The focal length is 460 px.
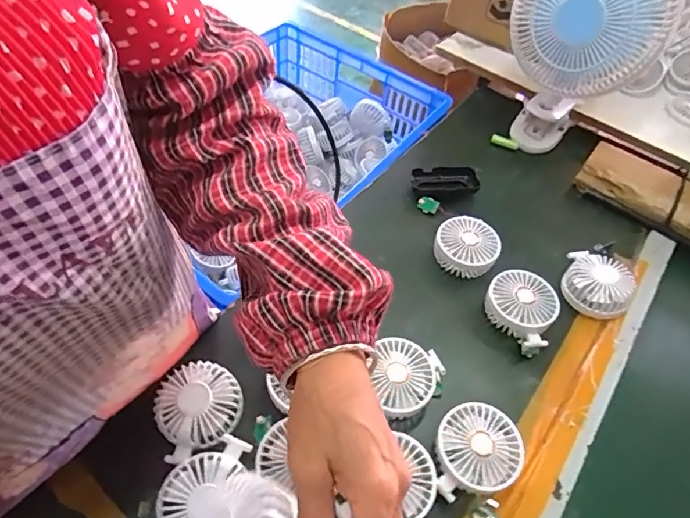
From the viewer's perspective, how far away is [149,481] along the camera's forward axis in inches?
21.28

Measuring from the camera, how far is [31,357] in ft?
0.881

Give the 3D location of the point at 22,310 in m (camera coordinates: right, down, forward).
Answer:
(-0.165, 0.026, 0.239)

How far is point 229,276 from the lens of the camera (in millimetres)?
833

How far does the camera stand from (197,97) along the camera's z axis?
27.6 centimetres

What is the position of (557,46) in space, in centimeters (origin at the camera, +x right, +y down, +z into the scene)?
(31.5, -31.3, 68.6)

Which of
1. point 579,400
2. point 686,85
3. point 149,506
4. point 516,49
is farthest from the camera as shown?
point 686,85

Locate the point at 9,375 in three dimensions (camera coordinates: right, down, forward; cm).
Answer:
(-18.8, 6.6, 26.1)

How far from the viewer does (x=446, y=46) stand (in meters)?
0.989

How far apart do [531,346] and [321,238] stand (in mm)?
407

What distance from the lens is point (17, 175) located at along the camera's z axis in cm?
17.7

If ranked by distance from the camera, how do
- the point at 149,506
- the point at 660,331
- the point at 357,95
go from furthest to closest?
the point at 357,95, the point at 660,331, the point at 149,506

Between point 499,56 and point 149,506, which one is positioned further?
point 499,56

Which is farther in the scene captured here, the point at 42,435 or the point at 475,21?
the point at 475,21

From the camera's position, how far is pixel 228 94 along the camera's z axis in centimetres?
30.9

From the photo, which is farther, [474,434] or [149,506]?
[474,434]

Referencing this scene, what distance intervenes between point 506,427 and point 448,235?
10.52 inches

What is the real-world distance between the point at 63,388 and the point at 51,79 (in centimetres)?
23.5

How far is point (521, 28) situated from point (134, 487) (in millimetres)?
822

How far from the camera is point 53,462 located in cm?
40.8

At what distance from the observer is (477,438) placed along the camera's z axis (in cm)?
47.9

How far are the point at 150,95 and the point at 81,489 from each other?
400 mm

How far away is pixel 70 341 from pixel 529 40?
737 millimetres
